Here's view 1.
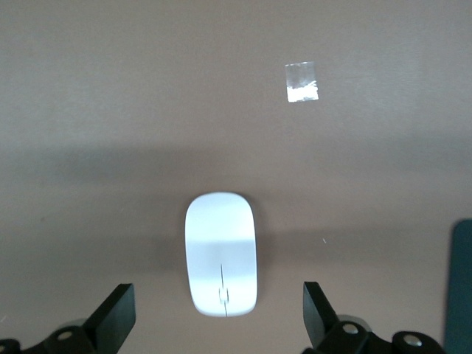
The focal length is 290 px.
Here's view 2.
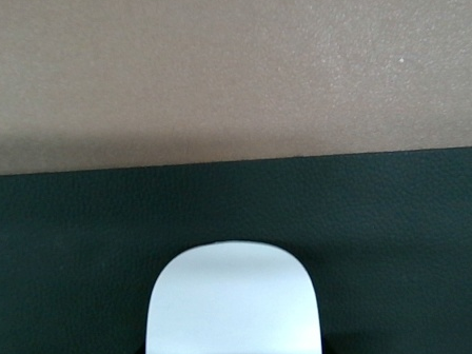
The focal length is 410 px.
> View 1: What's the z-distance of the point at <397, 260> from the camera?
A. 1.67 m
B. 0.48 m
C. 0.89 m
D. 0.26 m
D
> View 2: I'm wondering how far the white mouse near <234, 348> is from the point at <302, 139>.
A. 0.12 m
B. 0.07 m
B
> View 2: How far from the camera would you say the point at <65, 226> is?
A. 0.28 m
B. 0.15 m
B
